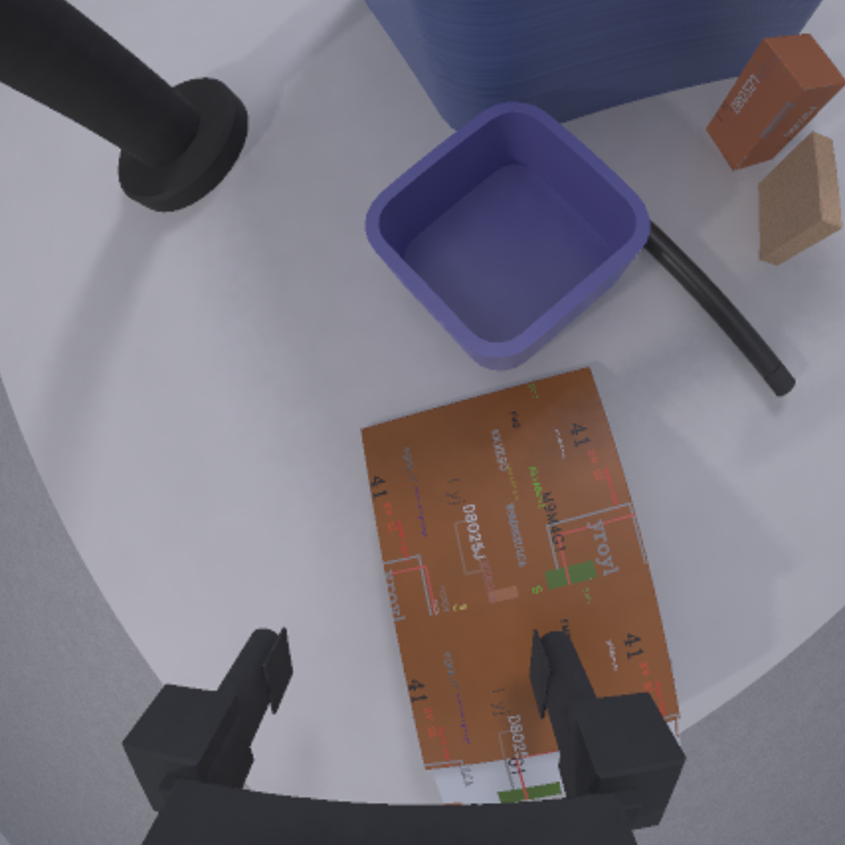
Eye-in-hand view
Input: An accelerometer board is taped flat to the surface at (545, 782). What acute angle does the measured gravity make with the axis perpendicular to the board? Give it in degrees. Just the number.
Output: 0
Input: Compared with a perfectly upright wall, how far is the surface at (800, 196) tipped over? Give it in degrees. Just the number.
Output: 0
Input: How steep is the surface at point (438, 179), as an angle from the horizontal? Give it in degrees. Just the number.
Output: 90
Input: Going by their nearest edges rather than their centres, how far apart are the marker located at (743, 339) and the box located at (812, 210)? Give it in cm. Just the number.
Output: 3.4
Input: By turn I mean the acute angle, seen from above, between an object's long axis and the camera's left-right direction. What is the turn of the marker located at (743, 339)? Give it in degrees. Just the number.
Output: 45
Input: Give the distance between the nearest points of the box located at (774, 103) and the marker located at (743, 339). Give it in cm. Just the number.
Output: 6.4
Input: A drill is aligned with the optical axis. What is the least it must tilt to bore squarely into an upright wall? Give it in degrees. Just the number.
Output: 80
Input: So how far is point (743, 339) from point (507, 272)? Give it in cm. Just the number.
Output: 11.6
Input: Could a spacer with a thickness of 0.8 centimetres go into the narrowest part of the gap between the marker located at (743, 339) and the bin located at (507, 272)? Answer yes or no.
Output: No.
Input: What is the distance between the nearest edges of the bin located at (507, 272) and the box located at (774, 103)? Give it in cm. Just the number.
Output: 8.4
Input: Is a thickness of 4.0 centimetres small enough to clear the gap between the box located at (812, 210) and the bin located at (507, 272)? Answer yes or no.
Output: Yes.
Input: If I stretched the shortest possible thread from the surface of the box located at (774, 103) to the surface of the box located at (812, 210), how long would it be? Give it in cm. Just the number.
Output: 1.1
